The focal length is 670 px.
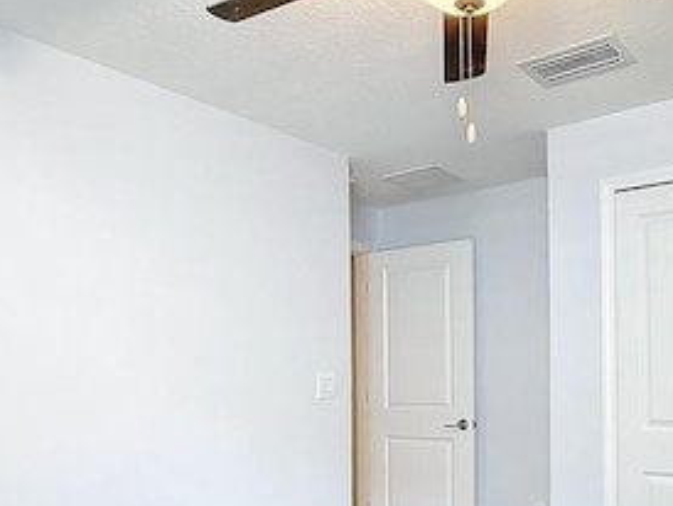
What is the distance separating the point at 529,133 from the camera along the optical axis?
3.35 metres

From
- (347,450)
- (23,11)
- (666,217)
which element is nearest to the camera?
(23,11)

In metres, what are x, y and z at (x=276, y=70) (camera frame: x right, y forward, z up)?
(-0.22, 2.74, 0.66)

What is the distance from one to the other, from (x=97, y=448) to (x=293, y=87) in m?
1.61

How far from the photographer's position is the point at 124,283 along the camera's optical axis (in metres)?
2.68

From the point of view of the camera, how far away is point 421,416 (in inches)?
167

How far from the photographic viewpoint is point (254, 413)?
3060mm

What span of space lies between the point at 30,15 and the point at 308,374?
6.09 feet

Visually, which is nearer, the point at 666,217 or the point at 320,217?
the point at 666,217

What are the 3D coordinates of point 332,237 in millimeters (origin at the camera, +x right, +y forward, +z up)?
(-9, 3616, 56)

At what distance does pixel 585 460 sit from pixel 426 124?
1.71 metres

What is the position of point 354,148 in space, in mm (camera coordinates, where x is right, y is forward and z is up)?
(107, 3621, 502)

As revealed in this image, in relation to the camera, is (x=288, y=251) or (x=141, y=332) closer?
(x=141, y=332)

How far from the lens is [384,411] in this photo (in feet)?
14.5

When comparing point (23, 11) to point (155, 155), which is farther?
point (155, 155)

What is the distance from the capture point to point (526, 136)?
338cm

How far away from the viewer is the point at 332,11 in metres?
2.30

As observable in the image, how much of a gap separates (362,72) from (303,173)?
87 cm

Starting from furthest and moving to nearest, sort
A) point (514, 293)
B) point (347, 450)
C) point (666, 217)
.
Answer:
point (514, 293) → point (347, 450) → point (666, 217)

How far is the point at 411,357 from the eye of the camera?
4.35 metres

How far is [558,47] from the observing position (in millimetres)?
2515

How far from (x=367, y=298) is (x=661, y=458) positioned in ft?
7.67

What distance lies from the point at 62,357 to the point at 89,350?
11cm
